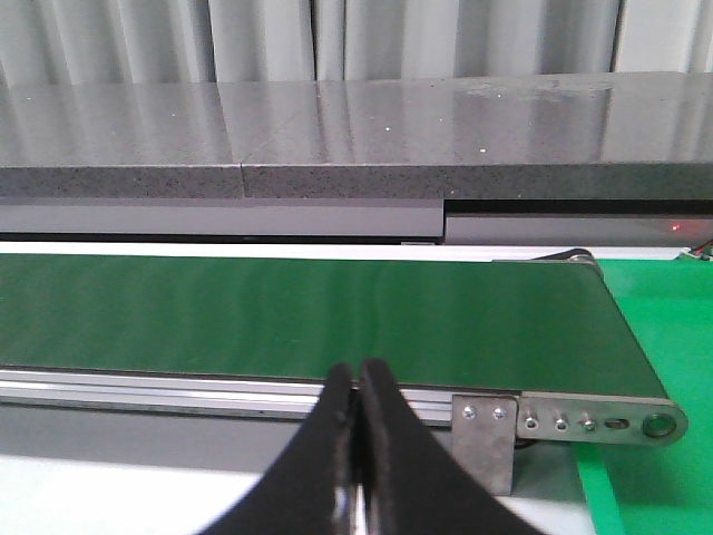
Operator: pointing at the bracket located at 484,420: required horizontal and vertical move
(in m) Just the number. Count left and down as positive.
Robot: (-0.065, 0.114)
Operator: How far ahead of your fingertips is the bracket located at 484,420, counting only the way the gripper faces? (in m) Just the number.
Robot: 0.146
